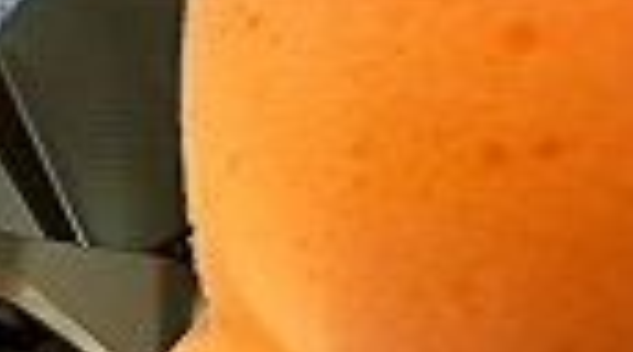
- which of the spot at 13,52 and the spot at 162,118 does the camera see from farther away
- The spot at 13,52.
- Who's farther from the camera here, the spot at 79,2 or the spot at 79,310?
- The spot at 79,2.
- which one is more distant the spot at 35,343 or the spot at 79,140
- The spot at 79,140.
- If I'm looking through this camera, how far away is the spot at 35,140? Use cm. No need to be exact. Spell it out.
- Forty-four centimetres.
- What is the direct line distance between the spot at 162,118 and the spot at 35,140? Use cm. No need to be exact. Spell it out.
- Sixteen centimetres.
